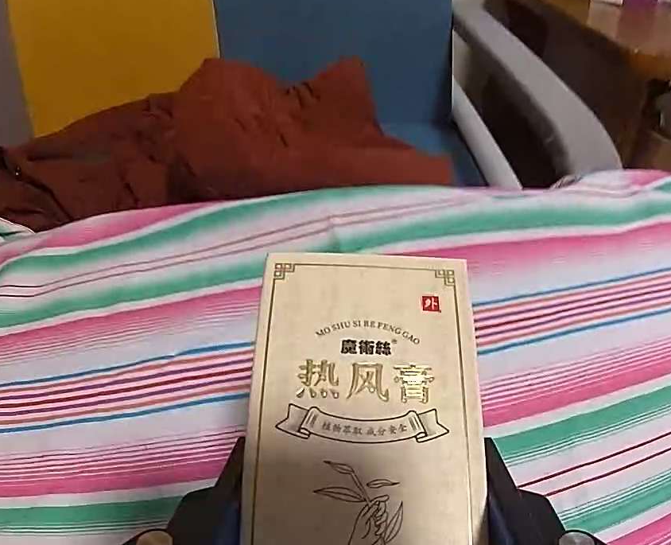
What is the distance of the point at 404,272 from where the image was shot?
4.42 inches

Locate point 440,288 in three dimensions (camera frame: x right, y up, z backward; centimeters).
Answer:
(2.4, -0.3, -11.0)

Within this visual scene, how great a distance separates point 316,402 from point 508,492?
0.144 ft

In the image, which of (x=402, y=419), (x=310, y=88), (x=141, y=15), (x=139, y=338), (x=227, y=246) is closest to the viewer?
(x=402, y=419)

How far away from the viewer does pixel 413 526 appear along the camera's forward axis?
0.09 meters

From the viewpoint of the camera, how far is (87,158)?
0.63 metres

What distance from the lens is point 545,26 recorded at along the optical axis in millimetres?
907

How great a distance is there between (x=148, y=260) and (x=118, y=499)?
15.4 cm

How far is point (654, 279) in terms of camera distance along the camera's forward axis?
26.3 cm

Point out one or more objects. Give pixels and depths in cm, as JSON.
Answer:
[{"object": "gold cardboard box", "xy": [362, 455], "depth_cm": 9.2}]

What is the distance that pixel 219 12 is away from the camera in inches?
26.73

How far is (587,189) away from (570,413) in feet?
0.58

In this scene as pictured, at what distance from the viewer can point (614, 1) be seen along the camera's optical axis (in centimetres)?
74.1

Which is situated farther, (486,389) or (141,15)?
(141,15)

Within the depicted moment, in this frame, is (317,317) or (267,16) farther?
(267,16)

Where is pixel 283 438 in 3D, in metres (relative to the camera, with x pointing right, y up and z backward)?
(-0.011, -0.033, -0.095)

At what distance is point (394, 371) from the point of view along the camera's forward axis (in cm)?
10.0

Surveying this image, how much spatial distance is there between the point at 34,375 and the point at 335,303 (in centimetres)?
22.4
